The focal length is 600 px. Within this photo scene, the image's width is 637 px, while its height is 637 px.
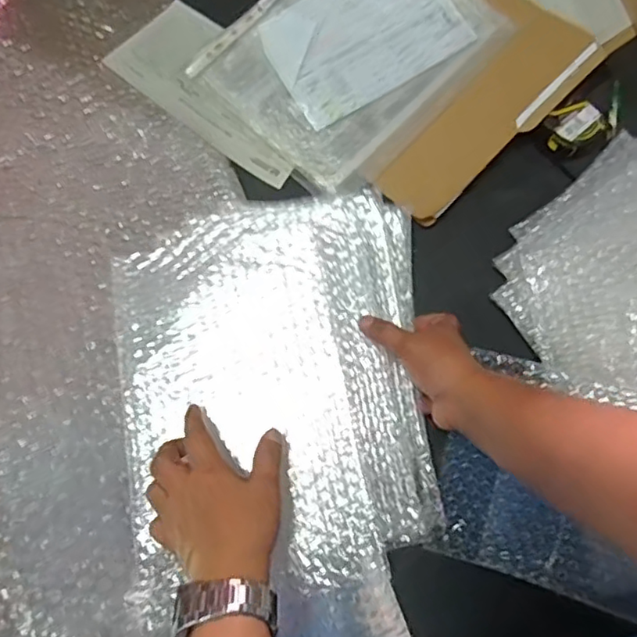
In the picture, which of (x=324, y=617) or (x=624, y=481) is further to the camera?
(x=324, y=617)

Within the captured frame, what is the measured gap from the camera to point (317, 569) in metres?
0.48

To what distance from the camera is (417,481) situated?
513mm

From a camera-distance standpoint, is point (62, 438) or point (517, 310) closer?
point (62, 438)

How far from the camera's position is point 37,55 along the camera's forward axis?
57.6 centimetres

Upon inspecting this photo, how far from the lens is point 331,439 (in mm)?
500

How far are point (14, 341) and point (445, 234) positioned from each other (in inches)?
15.91

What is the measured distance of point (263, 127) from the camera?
62.6 centimetres

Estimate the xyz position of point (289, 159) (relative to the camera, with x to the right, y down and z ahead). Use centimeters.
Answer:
(-3.0, -16.8, 62.5)

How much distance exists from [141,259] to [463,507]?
0.37 metres

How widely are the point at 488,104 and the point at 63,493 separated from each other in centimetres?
54.8

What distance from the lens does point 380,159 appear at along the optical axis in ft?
2.06

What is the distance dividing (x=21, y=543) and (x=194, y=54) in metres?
0.49

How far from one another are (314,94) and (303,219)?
172mm

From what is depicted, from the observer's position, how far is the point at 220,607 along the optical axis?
1.210 feet

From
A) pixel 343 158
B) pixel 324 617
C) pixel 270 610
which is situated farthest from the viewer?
pixel 343 158

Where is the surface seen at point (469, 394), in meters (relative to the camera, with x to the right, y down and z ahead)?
(0.107, 0.054, 0.429)

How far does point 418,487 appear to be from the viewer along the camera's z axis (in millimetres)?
511

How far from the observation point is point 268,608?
0.38 m

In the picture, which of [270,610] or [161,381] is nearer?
[270,610]

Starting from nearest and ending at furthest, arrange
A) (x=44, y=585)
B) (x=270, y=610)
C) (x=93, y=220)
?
(x=270, y=610) → (x=44, y=585) → (x=93, y=220)

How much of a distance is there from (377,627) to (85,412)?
0.977 ft

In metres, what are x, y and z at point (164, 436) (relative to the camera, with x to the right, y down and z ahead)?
(-0.125, 0.095, 0.500)
